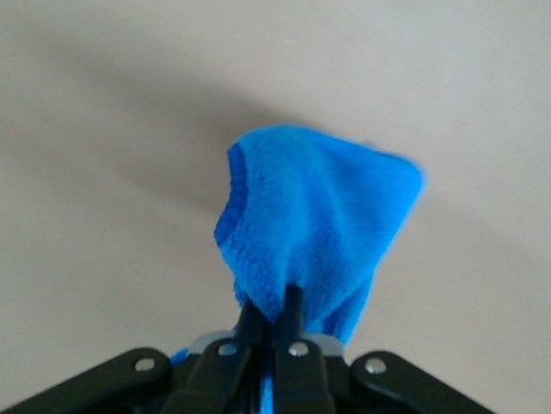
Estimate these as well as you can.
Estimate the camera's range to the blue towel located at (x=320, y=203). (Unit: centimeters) It's about 16.7cm away.
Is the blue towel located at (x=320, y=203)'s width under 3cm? no
